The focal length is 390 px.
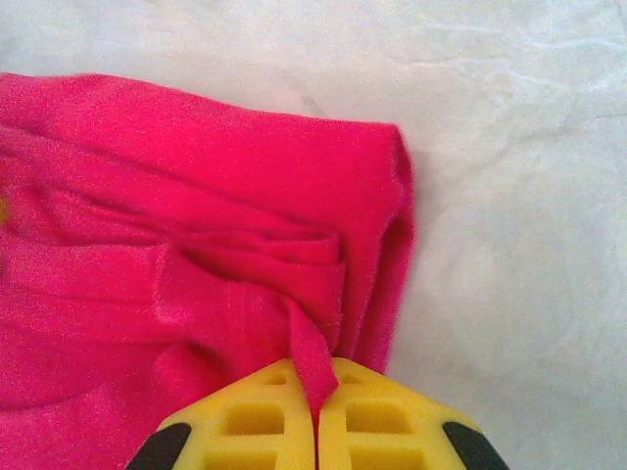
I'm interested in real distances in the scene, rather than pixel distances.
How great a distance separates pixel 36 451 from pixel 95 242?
7.4 centimetres

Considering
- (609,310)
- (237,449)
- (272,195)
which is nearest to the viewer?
(237,449)

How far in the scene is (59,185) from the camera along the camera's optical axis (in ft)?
0.475

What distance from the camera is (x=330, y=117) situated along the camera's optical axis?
11.7cm

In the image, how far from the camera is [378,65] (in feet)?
0.359

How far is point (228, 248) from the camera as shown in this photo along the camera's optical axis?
11.6 cm

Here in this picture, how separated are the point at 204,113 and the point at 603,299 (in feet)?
0.401

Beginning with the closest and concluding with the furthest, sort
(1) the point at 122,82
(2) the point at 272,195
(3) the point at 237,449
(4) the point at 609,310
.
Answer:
(3) the point at 237,449 < (4) the point at 609,310 < (2) the point at 272,195 < (1) the point at 122,82

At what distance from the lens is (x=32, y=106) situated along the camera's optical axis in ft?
0.509

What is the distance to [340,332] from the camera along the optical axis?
10.4 cm

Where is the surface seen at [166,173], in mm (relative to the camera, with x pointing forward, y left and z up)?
(127, 47, 21)

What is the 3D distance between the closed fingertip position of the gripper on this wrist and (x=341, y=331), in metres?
0.017

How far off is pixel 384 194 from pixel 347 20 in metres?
0.055

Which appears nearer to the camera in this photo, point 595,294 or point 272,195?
point 595,294

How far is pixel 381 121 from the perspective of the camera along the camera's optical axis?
0.109m

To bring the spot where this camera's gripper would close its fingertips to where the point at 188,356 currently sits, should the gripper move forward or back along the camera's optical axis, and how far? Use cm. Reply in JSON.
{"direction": "forward", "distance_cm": 2.4}

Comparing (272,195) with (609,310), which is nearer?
(609,310)

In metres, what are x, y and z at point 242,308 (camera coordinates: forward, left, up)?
(0.109, 0.019, -0.021)

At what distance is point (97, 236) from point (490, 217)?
4.97 inches

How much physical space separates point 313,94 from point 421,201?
48 millimetres

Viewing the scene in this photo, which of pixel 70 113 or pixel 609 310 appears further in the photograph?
pixel 70 113

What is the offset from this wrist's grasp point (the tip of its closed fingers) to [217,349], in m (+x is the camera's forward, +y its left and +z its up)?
(0.019, 0.028, 0.002)

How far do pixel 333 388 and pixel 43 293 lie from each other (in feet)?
0.394

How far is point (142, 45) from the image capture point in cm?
15.6

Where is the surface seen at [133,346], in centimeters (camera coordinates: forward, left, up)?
(12.5, 5.7, -3.6)

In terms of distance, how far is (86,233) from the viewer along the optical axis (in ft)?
0.449

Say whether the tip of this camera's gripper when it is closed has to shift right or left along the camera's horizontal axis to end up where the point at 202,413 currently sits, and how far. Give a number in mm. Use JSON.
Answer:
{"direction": "left", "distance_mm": 20}
